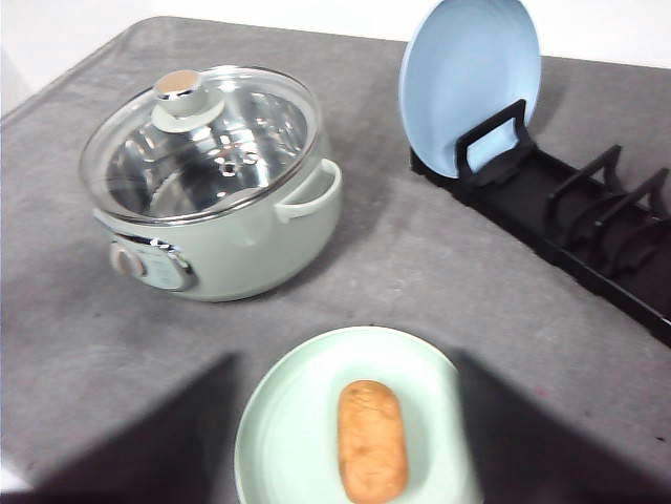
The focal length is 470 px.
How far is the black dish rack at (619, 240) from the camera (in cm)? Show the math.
Real size ≈ 12.4 cm
Edges: (537, 254), (611, 147)
Apparent size = √((611 − 537)² + (254 − 147)²) = 130 px
Depth = focal length × real size ÷ apparent size = 470 × 12.4 ÷ 130 = 44.8 cm
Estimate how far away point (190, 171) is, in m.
0.564
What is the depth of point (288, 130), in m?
0.535
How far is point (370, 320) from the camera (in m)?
0.467
